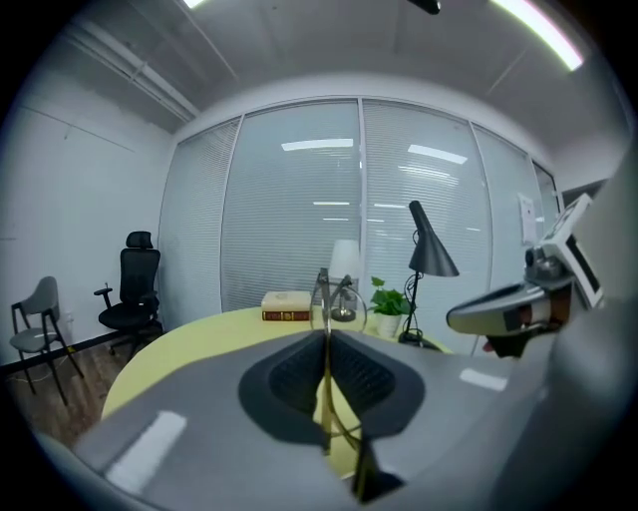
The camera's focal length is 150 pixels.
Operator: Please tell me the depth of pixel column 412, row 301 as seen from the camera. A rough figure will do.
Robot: 48 cm
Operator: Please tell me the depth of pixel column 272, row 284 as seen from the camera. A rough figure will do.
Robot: 105 cm
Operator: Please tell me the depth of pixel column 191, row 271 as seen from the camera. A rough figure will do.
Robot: 116 cm
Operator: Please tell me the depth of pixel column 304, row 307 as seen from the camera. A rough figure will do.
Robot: 66 cm
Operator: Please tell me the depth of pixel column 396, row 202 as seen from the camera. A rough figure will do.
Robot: 93 cm
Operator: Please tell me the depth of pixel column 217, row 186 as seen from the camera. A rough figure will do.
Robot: 112 cm
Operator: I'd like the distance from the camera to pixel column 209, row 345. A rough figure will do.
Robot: 38 cm
